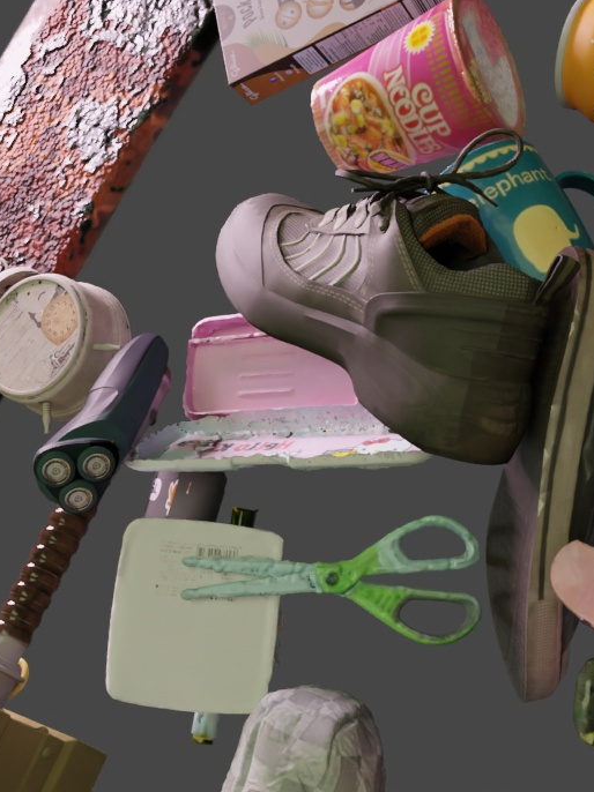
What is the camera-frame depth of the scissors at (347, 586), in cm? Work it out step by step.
Edges: (183, 560), (480, 615)
True size across the view ≈ 17.0 cm
Size in the image = sqrt((480 - 183)^2 + (615 - 560)^2) = 302 px
Focal length ≈ 1060 px
Depth = focal length * true size / size in the image = 1060 * 17.0 / 302 = 59.7 cm
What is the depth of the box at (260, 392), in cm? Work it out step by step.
Edges: (131, 457), (428, 457)
True size across the view ≈ 18.2 cm
Size in the image = 428 - 131 = 297 px
Depth = focal length * true size / size in the image = 1060 * 18.2 / 297 = 65.0 cm
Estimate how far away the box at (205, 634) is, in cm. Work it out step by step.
Edges: (193, 520), (193, 711)
True size across the view ≈ 11.5 cm
Size in the image = 711 - 520 = 191 px
Depth = focal length * true size / size in the image = 1060 * 11.5 / 191 = 63.8 cm
